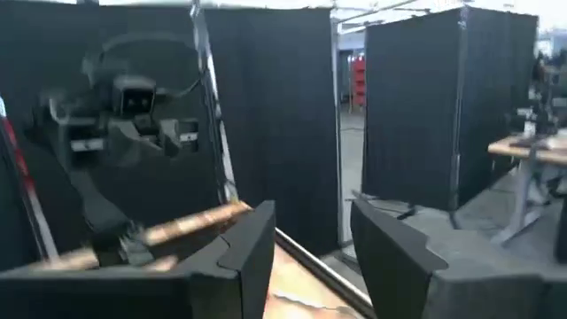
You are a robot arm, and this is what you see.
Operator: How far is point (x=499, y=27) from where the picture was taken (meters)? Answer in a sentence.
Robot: The camera sees point (x=499, y=27) at a depth of 2.305 m.
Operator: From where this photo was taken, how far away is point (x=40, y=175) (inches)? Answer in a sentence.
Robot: Looking through the camera, point (x=40, y=175) is about 41.2 in away.
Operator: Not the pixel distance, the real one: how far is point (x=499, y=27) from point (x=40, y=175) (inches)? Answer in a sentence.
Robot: Measured in 3D, the distance from point (x=499, y=27) to point (x=40, y=175) is 123.3 in.
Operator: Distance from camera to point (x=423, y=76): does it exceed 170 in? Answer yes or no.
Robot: No
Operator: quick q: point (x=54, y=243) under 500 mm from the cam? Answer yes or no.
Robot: No
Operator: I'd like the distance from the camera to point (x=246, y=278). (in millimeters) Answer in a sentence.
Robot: The distance from the camera to point (x=246, y=278) is 61 mm.
